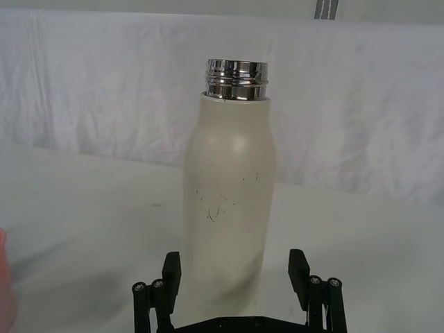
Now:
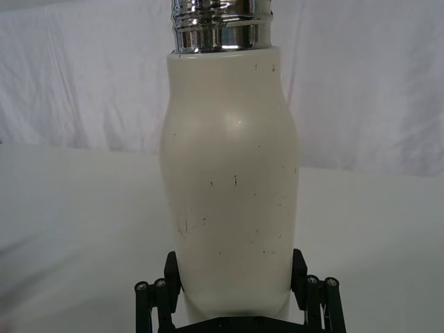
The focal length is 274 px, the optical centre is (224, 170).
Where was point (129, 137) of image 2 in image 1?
[102, 142]
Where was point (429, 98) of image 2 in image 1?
[360, 133]
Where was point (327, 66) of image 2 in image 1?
[285, 99]
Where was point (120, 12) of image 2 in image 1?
[108, 28]
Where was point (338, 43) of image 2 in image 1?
[295, 82]
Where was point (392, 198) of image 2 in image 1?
[330, 207]
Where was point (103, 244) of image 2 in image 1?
[88, 235]
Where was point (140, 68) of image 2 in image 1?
[122, 80]
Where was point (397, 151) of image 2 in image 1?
[335, 172]
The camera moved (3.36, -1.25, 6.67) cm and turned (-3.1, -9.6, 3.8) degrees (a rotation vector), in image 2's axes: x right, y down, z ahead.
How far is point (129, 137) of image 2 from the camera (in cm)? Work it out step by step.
In image 1: (102, 142)
Lens distortion: small
Without the rotation = (102, 142) rotated by (3.1, 9.6, -3.8) degrees = (151, 135)
Disparity in x = 151 − 129 = 22 px
Pixels from centre = 151 − 224 = -73 px
Depth = (focal length × move right − pixels from centre × move ahead) / disparity = (274 × 3.36 − (-73) × 6.67) / 22 = (920.64 − (-486.91)) / 22 = 1407.55 / 22 = 64.0 cm
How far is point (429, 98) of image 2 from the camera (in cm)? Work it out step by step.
In image 1: (360, 133)
Lens distortion: small
Without the rotation = (360, 133) rotated by (3.1, 9.6, -3.8) degrees = (421, 101)
Disparity in x = 421 − 429 = -8 px, too small to triangulate
Depth ≈ 41.0 cm
